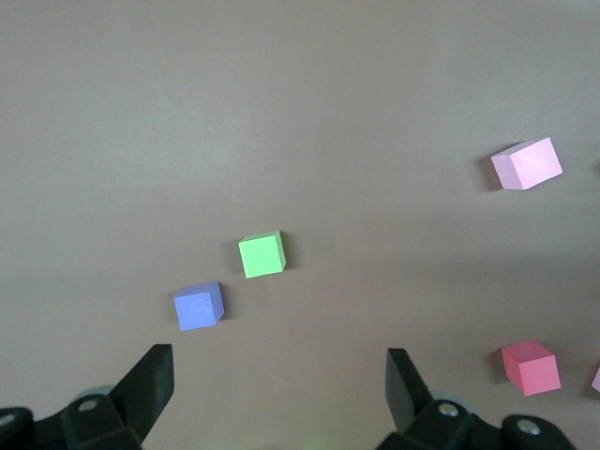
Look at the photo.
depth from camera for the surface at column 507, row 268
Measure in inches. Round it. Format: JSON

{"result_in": 25}

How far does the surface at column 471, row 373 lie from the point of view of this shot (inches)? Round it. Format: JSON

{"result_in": 26}

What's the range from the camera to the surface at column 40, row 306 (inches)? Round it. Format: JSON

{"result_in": 26}

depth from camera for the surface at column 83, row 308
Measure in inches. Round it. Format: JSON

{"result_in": 26}

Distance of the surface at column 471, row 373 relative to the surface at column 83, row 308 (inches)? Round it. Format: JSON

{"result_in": 29}

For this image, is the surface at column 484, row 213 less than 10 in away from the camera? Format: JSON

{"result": false}

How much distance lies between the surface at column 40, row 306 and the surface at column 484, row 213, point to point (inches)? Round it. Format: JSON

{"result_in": 32}

